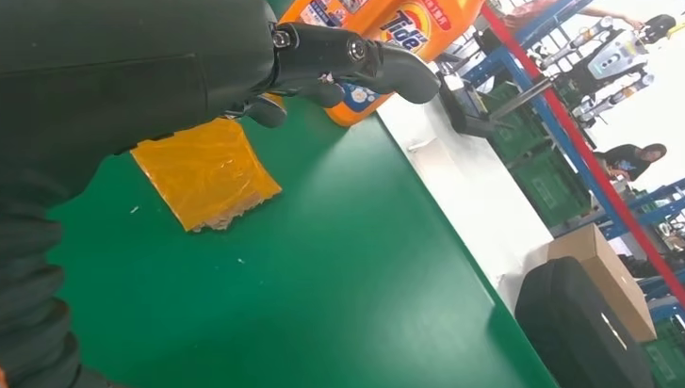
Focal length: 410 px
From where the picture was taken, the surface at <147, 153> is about 34 centimeters away.
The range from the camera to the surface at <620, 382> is 63 centimeters.
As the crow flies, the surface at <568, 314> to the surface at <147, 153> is 66 centimeters.
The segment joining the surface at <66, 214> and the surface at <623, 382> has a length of 78 centimeters.
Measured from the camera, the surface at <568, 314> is 65 centimeters away.
